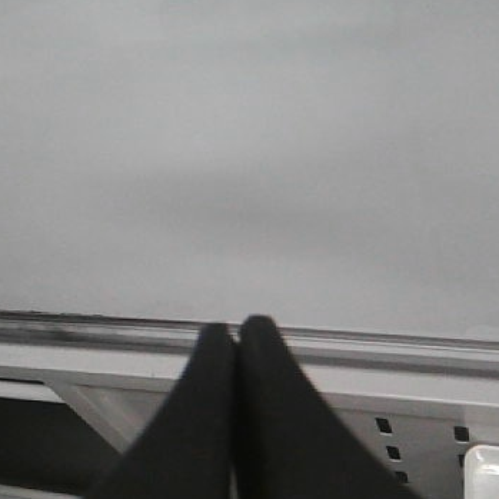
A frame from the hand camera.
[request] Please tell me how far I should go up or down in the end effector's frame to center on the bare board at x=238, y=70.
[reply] Move the gripper 3.0 centimetres up.
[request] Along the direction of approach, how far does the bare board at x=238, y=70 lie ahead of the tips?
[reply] 10.2 centimetres ahead.
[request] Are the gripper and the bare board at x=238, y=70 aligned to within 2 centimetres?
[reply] Nope
